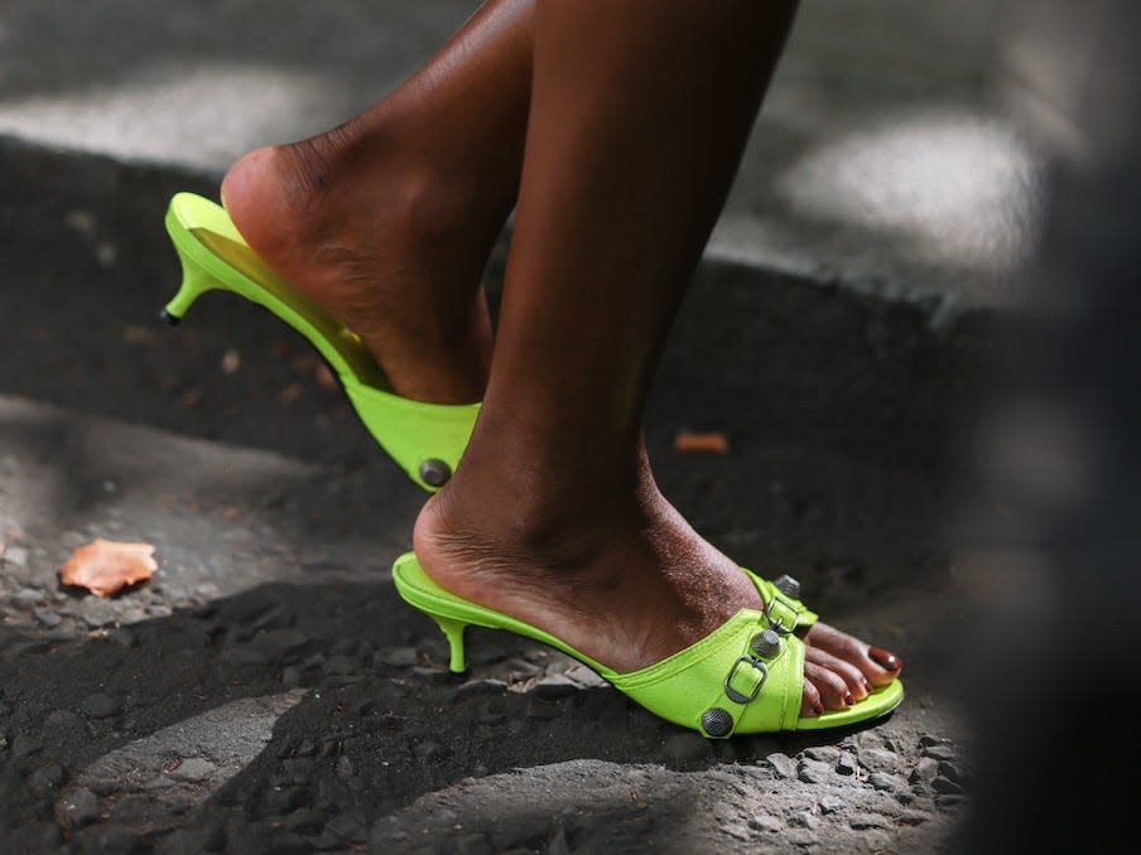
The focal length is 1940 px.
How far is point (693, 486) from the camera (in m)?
1.154
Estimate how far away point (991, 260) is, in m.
1.226
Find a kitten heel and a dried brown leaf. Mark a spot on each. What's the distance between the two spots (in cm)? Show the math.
Kitten heel: at (187, 289), depth ≈ 98.9 cm
Dried brown leaf: at (109, 566), depth ≈ 101.2 cm
Gap in the image plane ≈ 15.1 cm
Depth gap = 101.2 − 98.9 = 2.3 cm
Distance = √(gap in the image plane² + depth gap²) = √(15.1² + 2.3²) = 15.3 cm
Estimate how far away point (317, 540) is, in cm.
107.4
